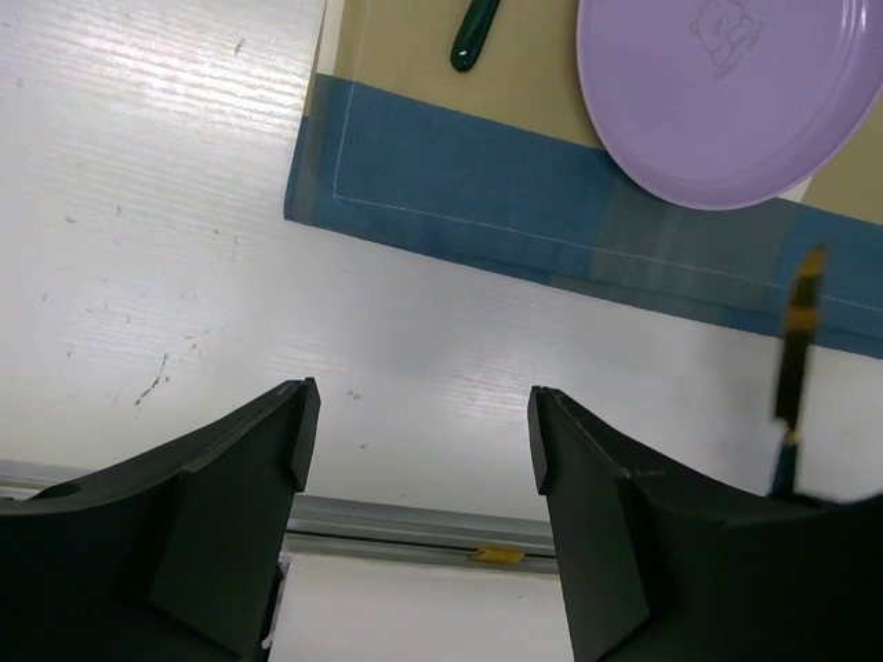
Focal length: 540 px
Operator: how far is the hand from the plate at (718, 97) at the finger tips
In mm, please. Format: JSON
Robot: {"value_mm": 299}
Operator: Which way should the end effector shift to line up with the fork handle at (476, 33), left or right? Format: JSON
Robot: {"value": "right"}
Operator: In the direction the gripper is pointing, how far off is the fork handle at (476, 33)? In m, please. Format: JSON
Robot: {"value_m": 0.229}
